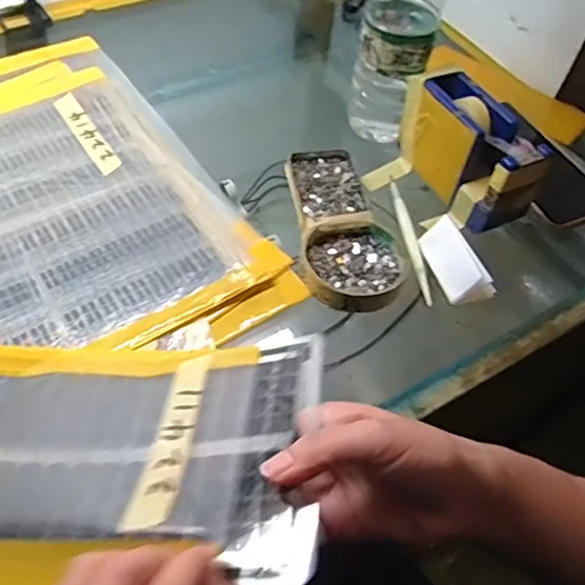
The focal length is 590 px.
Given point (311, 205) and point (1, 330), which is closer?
point (1, 330)

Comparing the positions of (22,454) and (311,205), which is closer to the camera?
(22,454)

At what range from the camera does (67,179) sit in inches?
20.51

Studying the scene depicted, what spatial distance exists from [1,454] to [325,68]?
2.755ft

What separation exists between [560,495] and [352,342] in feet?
1.009

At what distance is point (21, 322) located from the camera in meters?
0.423

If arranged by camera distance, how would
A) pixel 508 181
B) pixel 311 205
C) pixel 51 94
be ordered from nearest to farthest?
pixel 508 181
pixel 311 205
pixel 51 94

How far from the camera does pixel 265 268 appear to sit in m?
0.462

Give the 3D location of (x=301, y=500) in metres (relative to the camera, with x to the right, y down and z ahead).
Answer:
(0.005, 0.112, 0.321)

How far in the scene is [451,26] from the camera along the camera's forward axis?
0.729 m

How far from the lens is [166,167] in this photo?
530 mm

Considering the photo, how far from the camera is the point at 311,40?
3.265 ft

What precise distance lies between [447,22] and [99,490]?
26.62 inches

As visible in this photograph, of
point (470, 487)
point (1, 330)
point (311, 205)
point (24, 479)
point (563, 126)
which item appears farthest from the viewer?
point (563, 126)

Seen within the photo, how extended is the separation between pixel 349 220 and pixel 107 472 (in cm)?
27.0

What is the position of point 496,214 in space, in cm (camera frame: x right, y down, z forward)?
(17.1, -6.6, 50.2)

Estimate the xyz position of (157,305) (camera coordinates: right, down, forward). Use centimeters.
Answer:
(-10.1, 1.0, 43.7)

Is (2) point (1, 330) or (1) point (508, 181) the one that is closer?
(2) point (1, 330)

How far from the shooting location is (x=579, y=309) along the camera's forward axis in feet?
1.576

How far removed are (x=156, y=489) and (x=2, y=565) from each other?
8.1 centimetres

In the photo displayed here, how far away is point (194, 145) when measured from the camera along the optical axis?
0.971 m

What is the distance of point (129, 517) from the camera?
0.289 m

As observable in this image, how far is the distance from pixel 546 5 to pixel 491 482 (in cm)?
51.6
